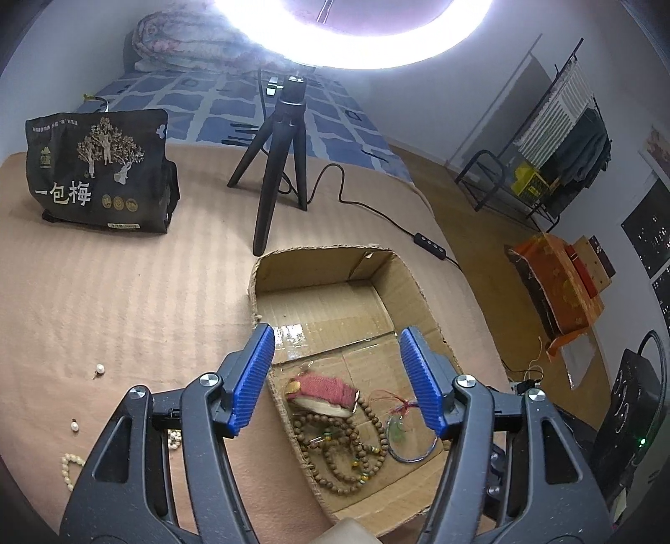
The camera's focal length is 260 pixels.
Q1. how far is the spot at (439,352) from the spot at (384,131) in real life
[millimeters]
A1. 1703

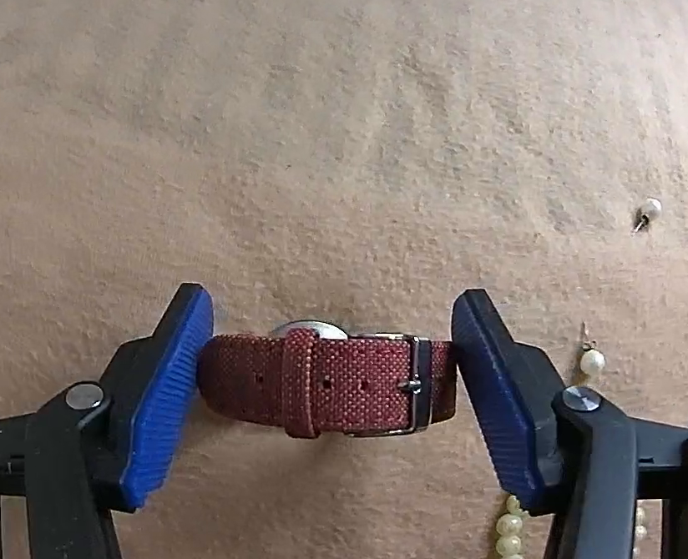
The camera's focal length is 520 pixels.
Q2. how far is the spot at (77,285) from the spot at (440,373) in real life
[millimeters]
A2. 105

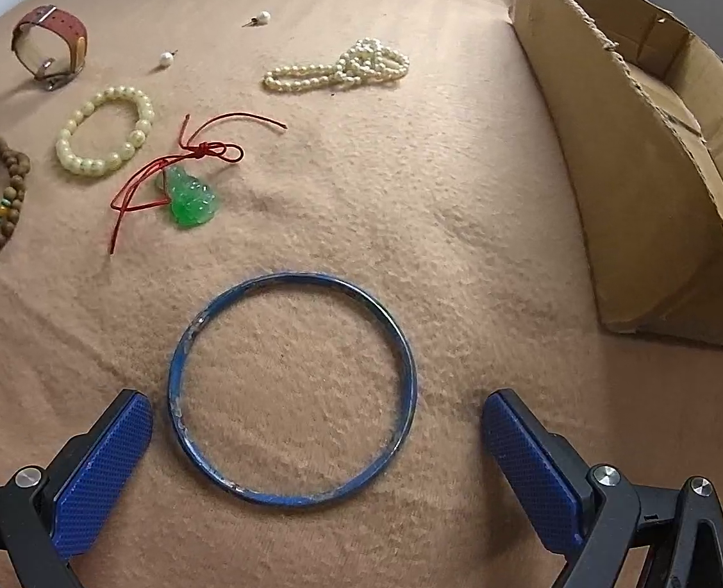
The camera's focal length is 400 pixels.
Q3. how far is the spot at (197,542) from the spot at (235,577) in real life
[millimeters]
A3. 15

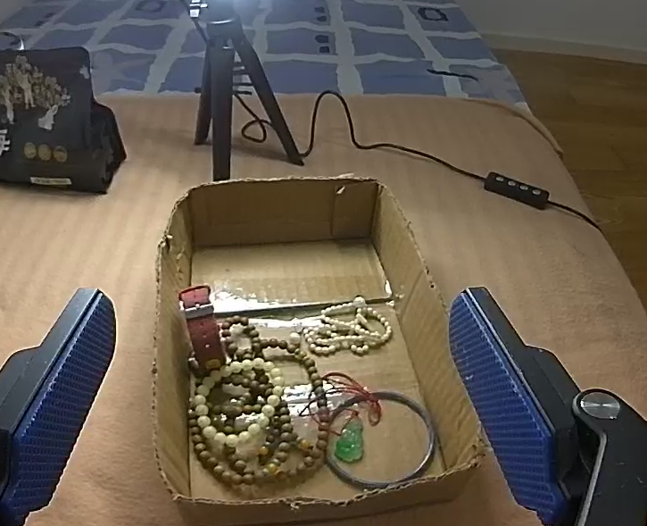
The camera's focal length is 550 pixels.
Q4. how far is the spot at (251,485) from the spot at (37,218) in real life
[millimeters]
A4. 338

